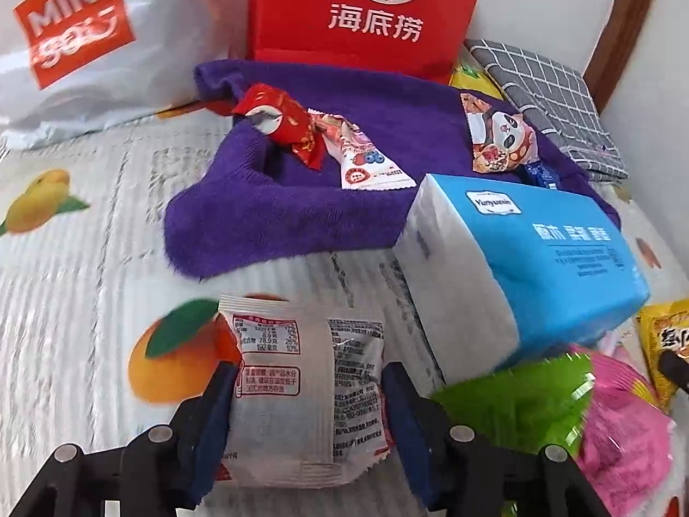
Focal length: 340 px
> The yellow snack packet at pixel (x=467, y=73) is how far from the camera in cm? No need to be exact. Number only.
33
